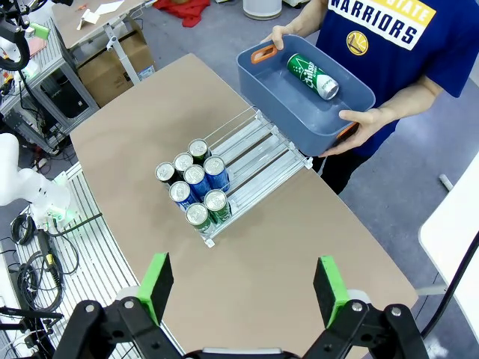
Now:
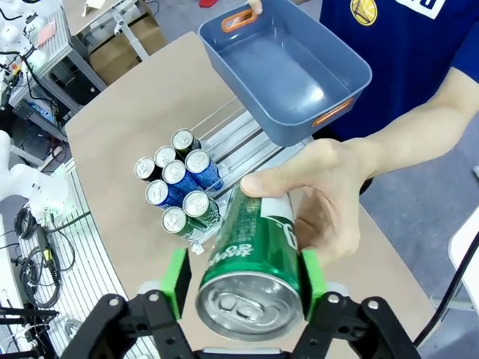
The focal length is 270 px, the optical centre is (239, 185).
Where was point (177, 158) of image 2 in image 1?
[194, 163]
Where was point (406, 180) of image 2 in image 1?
[377, 189]
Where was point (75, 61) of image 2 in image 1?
[66, 74]
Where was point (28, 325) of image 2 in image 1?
[28, 331]
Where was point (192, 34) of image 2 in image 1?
[193, 56]
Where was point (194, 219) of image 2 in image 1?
[212, 214]
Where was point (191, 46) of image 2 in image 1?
[192, 67]
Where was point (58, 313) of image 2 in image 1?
[62, 316]
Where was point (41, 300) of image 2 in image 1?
[42, 304]
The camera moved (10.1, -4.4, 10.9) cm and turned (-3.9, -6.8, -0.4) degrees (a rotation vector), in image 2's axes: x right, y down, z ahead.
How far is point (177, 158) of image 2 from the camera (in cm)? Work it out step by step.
Same point in image 1: (194, 163)
Lens distortion: small
Corrected for the turn = (194, 163) rotated by (3.9, 6.8, 0.4) degrees = (226, 145)
Disparity in x = 226 - 177 = 49 px
Pixels from centre = 226 - 239 = -13 px
Depth = (focal length × move right - pixels from centre × move ahead) / disparity = (270 × 10.1 - (-13) × 10.9) / 49 = (2727 - (-141.7)) / 49 = 2868.7 / 49 = 58.5 cm
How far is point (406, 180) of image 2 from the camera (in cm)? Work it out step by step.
Same point in image 1: (377, 189)
Lens distortion: too large to triangulate
Depth by eye ≈ 144.4 cm
